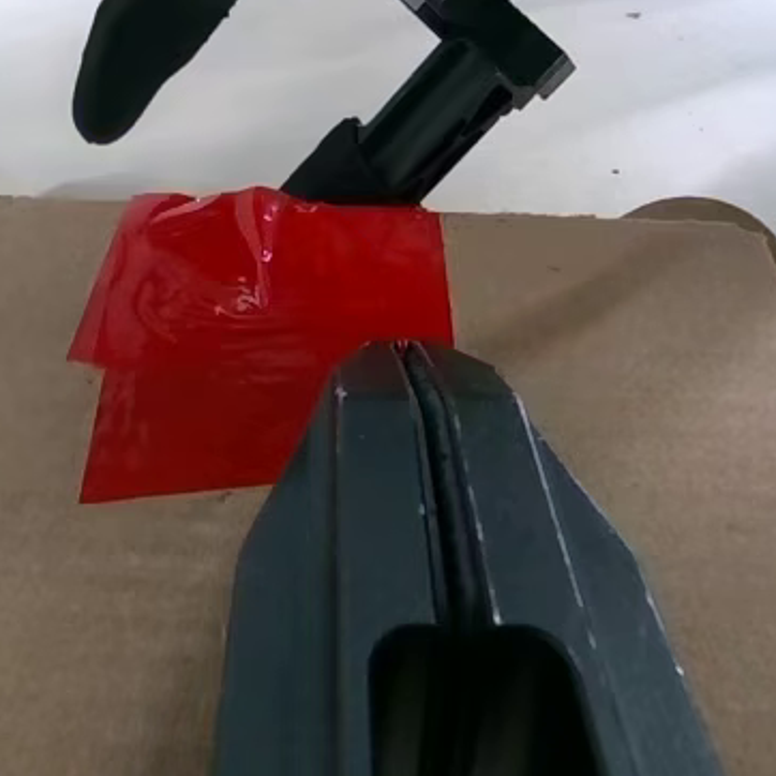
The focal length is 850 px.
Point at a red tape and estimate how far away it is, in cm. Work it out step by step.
Location: (228, 299)
Endpoints: (69, 353), (451, 319)
Span in the image = √((451 − 69)² + (353 − 319)²) = 384 px
Actual span ≈ 5.2 cm
Depth = focal length × actual span ÷ span in the image = 850 × 5.2 ÷ 384 = 11.5 cm
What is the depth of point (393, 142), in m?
0.152
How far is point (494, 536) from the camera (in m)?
0.062
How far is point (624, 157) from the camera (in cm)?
24.1
